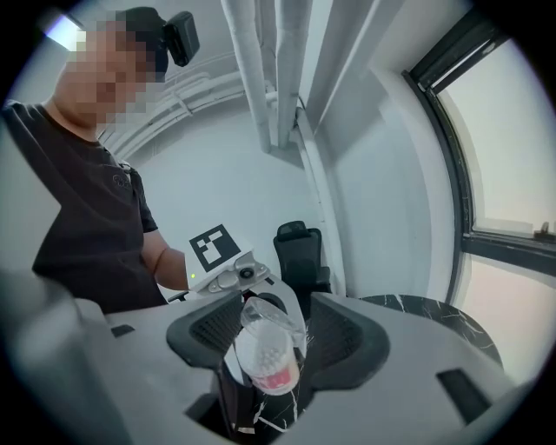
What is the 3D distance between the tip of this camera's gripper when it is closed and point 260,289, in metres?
0.060

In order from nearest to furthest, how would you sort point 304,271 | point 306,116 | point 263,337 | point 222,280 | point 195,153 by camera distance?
point 263,337, point 222,280, point 306,116, point 304,271, point 195,153

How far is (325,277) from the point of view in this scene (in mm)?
799

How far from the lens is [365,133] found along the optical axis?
53.0 centimetres

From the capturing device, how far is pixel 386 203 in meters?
0.553

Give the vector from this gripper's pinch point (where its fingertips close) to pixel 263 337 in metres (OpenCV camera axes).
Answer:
(-0.006, 0.043, -0.011)

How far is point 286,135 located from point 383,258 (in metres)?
1.240

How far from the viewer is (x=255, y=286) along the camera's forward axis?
161 millimetres

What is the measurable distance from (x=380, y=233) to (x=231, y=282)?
2.633 ft

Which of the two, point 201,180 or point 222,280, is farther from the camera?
point 201,180

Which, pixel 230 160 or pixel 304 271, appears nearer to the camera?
pixel 304 271

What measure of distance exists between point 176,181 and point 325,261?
6.216 ft

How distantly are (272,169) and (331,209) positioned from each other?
787 millimetres

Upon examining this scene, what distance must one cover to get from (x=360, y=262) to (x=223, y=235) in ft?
3.495

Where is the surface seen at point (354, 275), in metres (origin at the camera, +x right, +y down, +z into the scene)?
(0.675, 0.421, 1.044)

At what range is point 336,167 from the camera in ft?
3.129

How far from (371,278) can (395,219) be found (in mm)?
503

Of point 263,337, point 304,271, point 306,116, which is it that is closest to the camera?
point 263,337

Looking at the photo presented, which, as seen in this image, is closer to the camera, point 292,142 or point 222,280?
point 222,280

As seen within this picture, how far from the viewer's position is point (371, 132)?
487 mm

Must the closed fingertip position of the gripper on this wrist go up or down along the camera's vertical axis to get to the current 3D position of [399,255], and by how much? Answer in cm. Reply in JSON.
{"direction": "down", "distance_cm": 8.4}

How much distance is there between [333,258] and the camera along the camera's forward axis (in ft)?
3.161

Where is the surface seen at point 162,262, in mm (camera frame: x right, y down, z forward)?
(-272, 83, 246)

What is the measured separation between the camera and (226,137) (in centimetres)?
129.9

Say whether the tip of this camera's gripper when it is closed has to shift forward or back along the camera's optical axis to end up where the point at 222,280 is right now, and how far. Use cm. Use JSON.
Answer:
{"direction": "forward", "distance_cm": 4.0}

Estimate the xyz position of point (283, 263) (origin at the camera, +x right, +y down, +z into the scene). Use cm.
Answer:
(4.8, 36.0, 128.7)

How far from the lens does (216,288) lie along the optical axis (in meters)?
0.143
